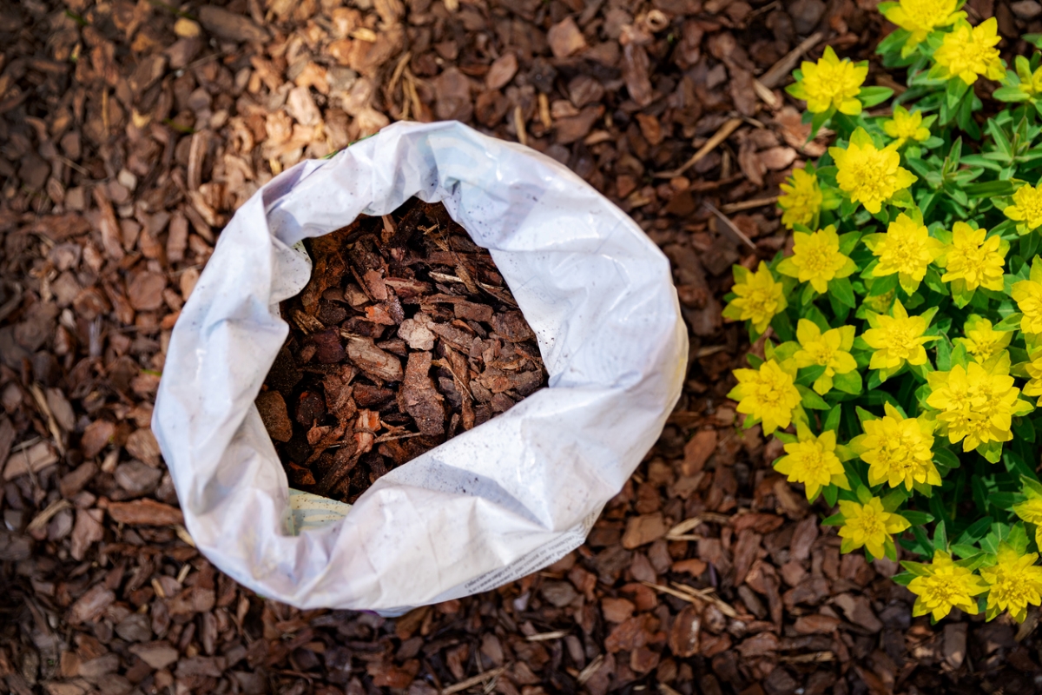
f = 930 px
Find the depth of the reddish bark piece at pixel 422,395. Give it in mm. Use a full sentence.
The distance from the camera to the reddish bark piece at pixel 422,395 is 674 millimetres.
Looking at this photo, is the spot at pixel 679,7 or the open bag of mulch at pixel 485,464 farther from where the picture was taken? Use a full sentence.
Looking at the spot at pixel 679,7 and the open bag of mulch at pixel 485,464, the one further back is the spot at pixel 679,7.
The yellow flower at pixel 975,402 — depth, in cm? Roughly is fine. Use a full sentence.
Measured from the camera, the yellow flower at pixel 975,402 is 58 centimetres away.
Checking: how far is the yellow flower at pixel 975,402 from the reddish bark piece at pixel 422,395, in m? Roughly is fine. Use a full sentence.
The straight-line distance between the yellow flower at pixel 975,402 and the reddish bark piece at pixel 422,395 is 0.37 metres.
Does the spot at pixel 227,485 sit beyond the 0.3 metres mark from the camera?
yep
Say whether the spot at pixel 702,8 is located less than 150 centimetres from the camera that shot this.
yep
